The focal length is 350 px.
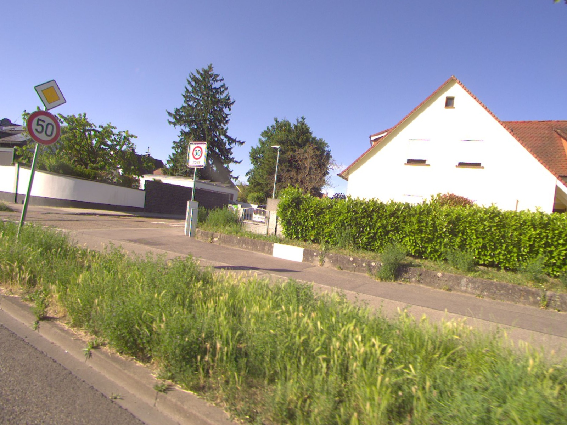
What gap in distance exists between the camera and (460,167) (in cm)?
1542

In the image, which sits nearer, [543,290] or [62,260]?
[62,260]

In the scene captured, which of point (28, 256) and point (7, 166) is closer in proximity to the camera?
point (28, 256)

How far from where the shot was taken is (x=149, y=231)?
13015 mm

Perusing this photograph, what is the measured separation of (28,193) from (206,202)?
10668mm

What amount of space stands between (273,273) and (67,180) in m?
16.7

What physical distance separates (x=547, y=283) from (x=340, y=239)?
4.68 meters

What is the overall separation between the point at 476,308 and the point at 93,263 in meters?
6.65

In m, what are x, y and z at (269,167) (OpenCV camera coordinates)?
(-1.77, -5.67, 45.98)

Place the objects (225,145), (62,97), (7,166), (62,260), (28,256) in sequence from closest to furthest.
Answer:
1. (28,256)
2. (62,260)
3. (62,97)
4. (7,166)
5. (225,145)

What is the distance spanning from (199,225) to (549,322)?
9825 mm

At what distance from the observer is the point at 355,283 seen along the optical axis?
724 centimetres

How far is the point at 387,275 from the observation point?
26.3ft

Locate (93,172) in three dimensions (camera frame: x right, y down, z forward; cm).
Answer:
(-1061, -216, 2020)

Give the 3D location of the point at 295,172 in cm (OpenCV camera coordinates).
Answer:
(157, -507, 4596)

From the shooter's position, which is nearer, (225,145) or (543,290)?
(543,290)

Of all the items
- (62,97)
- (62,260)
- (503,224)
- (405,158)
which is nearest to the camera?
(62,260)

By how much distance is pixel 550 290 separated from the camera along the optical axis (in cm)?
657

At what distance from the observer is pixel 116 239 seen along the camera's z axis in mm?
10117

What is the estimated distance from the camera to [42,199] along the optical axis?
19251 millimetres

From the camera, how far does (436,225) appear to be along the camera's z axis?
8441mm

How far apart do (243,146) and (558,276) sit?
53.5m

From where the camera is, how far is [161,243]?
1028 centimetres
